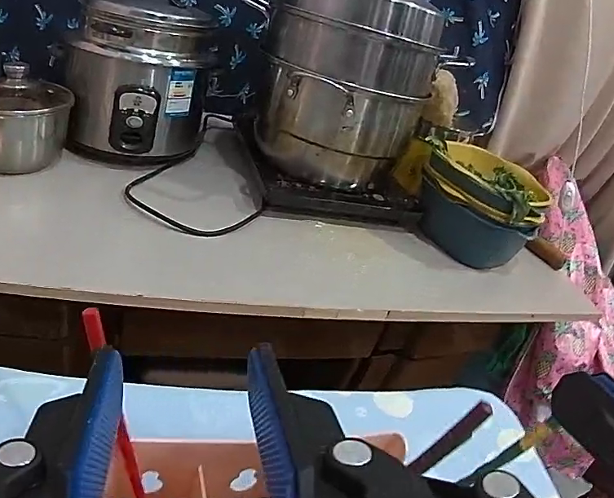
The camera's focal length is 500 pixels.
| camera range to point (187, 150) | 32.1 in |
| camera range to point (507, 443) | 20.3 in |
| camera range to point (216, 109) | 41.6 in |
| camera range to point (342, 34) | 25.9 in |
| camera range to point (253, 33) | 37.9 in |
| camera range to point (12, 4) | 31.2 in |
